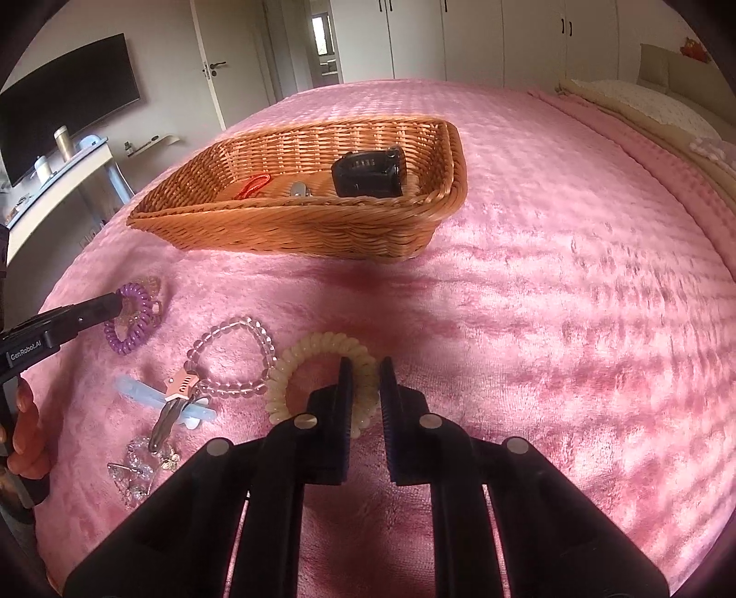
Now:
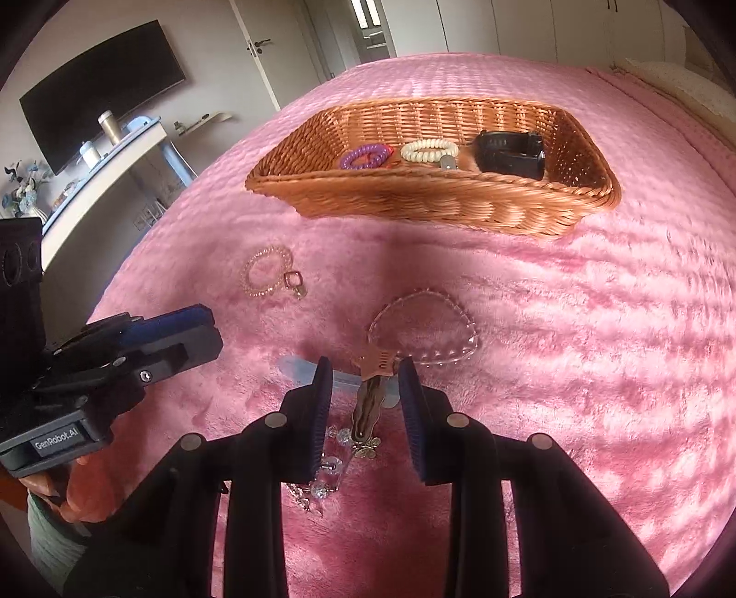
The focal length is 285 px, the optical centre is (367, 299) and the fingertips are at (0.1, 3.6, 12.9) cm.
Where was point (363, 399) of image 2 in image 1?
[163, 418]
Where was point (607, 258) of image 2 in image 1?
[470, 278]
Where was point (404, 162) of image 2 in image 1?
[269, 192]
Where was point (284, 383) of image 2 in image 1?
[129, 399]
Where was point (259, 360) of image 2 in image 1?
[117, 378]
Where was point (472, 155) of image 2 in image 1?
[333, 179]
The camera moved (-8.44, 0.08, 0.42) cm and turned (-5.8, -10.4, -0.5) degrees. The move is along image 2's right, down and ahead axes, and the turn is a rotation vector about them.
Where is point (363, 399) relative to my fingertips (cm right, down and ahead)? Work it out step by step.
In image 1: (163, 418)
Lens distortion: too large to triangulate
Depth by eye ≈ 13.4 cm
Right of the camera ≈ -0.2 cm
Down from the camera ≈ 5.0 cm
Offset = (right, down, depth) - fingertips = (-0.2, 5.0, 13.4) - (0.1, 3.6, 12.9) = (-0.3, 1.4, 0.5) cm
Between the fingers? maybe
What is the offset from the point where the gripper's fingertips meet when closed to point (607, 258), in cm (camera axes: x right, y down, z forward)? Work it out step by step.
In image 1: (470, 278)
Lens distortion: too large to triangulate
Depth by eye ≈ 15.3 cm
Right of the camera ≈ 17.9 cm
Down from the camera ≈ -3.1 cm
Offset = (right, down, depth) - fingertips = (17.9, -3.1, 15.3) - (0.1, 3.6, 12.9) = (17.8, -6.7, 2.4) cm
Between the fingers? no
